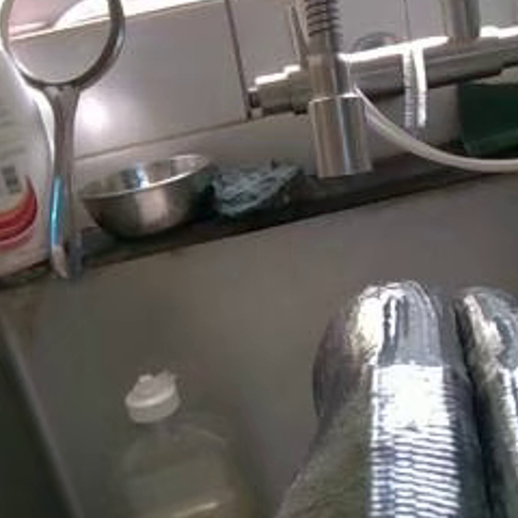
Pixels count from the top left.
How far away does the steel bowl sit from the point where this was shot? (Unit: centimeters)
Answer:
approx. 51.7 cm
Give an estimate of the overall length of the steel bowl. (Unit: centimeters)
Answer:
approx. 7.6 cm
